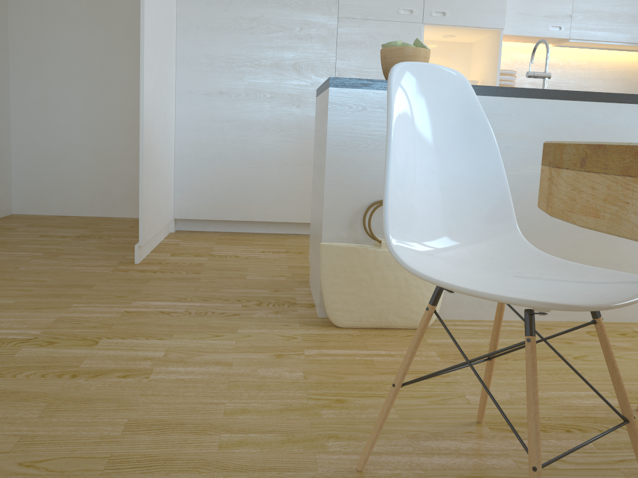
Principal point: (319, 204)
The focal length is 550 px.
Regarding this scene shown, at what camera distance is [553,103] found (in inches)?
86.3

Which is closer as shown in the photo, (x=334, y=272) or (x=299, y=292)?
(x=334, y=272)

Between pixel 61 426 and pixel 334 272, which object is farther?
pixel 334 272

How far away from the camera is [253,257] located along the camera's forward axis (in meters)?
3.23

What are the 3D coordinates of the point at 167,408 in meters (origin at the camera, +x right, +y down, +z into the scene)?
(-0.40, 0.53, 1.44)

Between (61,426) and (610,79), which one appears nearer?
(61,426)

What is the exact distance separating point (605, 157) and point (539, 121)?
6.33 feet

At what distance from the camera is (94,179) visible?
441 cm

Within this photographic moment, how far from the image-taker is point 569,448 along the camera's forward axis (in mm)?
1334

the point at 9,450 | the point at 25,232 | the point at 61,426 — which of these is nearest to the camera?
the point at 9,450

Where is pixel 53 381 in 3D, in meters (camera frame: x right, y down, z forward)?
(-0.75, 0.50, 1.56)

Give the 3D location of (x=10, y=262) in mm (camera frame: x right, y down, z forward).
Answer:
(-1605, 302, 2866)

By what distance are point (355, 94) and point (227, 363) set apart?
1.09 metres

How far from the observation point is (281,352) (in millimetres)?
1841

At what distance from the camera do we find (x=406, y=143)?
1185mm

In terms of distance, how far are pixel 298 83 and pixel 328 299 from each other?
2.16m

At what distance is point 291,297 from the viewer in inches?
97.1

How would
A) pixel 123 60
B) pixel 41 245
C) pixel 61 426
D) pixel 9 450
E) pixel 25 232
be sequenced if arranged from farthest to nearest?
pixel 123 60 → pixel 25 232 → pixel 41 245 → pixel 61 426 → pixel 9 450

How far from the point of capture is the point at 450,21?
3.90 m

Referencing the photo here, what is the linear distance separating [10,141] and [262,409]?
12.4ft

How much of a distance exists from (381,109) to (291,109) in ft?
5.97

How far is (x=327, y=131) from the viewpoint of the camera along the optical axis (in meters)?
2.13

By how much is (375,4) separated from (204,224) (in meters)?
1.98
